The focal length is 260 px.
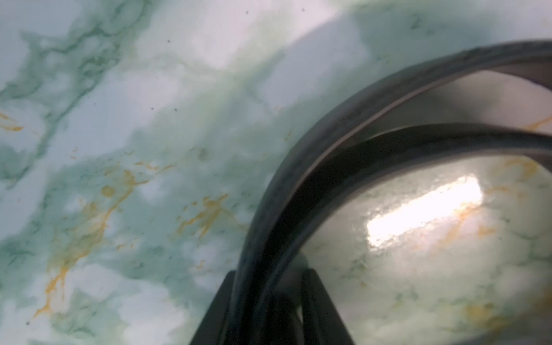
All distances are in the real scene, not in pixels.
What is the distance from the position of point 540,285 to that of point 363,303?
5.5cm

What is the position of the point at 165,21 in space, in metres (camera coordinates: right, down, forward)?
(-0.034, -0.043, 0.074)

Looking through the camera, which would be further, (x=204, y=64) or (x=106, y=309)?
(x=106, y=309)

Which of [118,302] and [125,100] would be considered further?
[118,302]

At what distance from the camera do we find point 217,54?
0.250 ft

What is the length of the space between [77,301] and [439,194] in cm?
13.3

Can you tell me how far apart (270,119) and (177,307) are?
7.3 cm

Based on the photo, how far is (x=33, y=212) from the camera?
0.094 meters

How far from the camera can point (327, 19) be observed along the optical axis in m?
0.072

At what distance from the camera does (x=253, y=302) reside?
3.23 inches

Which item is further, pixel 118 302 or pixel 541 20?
pixel 118 302

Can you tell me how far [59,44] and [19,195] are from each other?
5.4 centimetres

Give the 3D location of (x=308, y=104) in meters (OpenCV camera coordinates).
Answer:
(0.010, -0.020, 0.079)

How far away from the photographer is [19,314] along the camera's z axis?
106 mm

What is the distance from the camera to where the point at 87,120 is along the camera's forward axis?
8.4 centimetres

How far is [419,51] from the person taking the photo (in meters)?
0.074

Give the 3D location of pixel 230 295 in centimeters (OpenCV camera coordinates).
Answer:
(-1.4, 3.5, 8.6)

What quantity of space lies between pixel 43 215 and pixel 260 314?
0.084 m

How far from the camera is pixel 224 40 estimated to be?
75mm

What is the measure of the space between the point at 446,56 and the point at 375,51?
0.064 feet

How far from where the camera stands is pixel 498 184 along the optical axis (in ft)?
0.273
